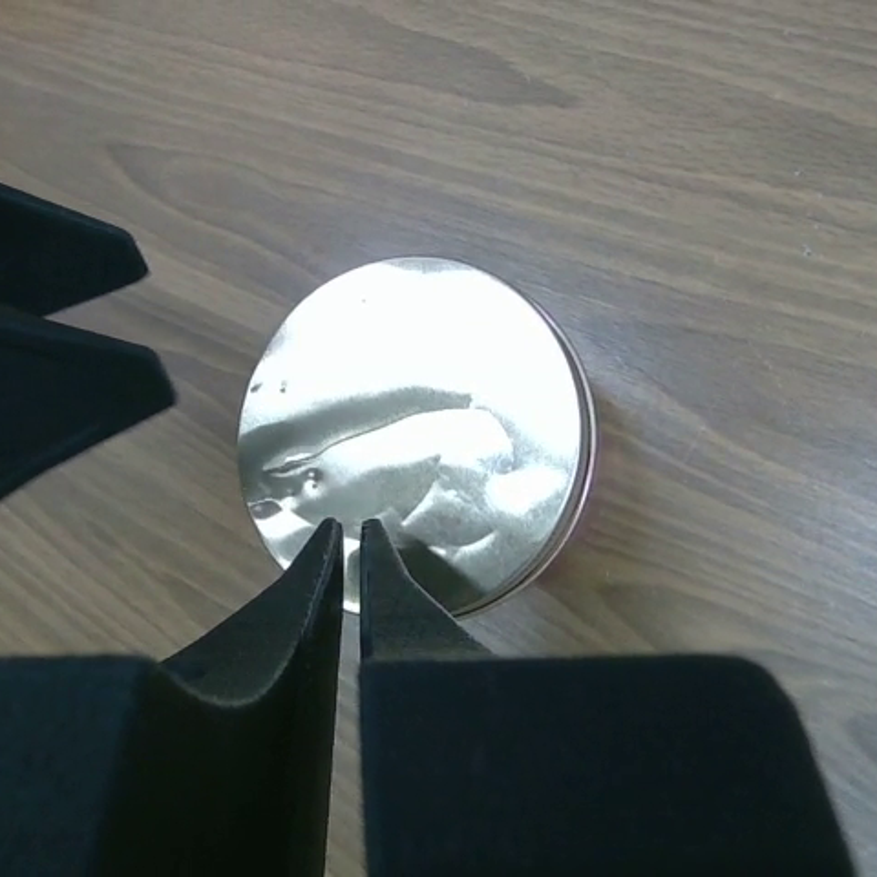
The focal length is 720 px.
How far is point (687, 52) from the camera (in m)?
0.211
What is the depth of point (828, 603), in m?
0.180
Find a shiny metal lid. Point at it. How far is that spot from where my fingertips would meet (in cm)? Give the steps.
Where the fingertips would meet: at (350, 537), depth ≈ 14.9 cm
Shiny metal lid: at (417, 401), depth ≈ 15.7 cm
Forward = object depth − fingertip depth = 15.7 − 14.9 = 0.8 cm
Right of the fingertips ≈ 1.4 cm
Down from the fingertips ≈ -2.9 cm
Straight-line distance = √(forward² + right² + down²) = √(0.8² + 1.4² + (-2.9)²) = 3.3 cm
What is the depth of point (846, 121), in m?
0.192
